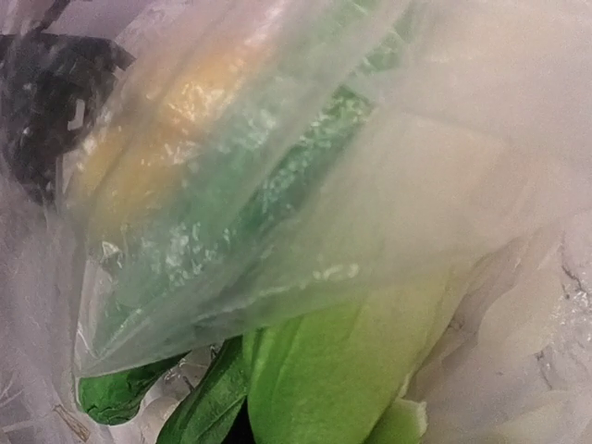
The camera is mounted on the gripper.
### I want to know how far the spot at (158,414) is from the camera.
Maybe 13.3 cm.

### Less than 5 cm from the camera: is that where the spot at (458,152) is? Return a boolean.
false

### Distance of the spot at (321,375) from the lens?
Approximately 6.3 cm.

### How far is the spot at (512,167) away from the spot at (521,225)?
2.4 cm or so.

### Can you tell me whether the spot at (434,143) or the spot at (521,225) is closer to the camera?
The spot at (521,225), it seems.

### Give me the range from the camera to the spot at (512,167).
Depth: 10.4 cm.

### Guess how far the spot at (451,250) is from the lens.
Estimated at 10.5 cm.

